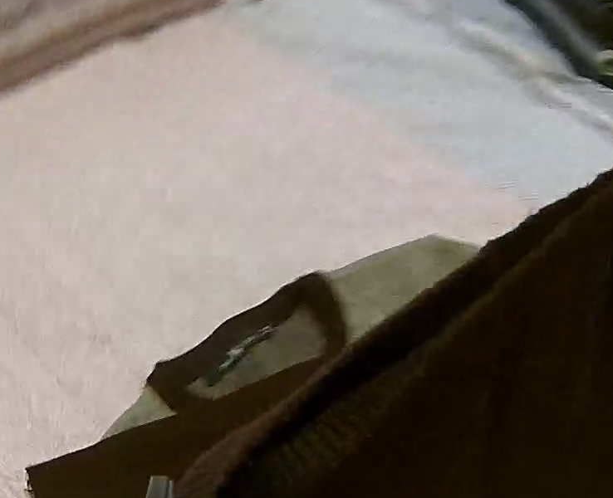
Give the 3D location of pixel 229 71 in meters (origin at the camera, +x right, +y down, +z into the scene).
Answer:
(-0.071, -0.179, 0.604)

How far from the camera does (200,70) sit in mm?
598

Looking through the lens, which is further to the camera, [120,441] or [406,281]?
[406,281]

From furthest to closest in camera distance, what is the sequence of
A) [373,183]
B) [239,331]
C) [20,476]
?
[373,183], [239,331], [20,476]

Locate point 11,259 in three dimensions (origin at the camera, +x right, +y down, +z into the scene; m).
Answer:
(-0.209, 0.002, 0.412)

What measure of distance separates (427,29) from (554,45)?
7.82 inches

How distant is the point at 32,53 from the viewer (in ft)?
1.69

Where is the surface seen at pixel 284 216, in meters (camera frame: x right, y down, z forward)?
(-0.016, -0.025, 0.475)

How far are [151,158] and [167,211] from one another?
6.5 cm

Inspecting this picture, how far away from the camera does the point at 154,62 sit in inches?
23.57

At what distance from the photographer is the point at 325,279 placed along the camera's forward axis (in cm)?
42.5

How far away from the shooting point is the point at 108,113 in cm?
53.5

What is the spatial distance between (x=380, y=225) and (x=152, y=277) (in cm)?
17.9

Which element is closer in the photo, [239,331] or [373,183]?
[239,331]

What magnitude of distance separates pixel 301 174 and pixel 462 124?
7.81 inches

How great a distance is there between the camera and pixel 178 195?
0.47 metres

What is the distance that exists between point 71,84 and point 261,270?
29.0 centimetres

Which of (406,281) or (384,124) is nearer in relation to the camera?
(406,281)

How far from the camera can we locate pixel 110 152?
1.642 ft

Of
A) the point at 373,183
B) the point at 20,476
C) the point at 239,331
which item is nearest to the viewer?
the point at 20,476

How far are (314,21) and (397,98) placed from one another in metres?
0.16

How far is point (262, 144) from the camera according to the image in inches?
20.85

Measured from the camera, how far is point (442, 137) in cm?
58.2
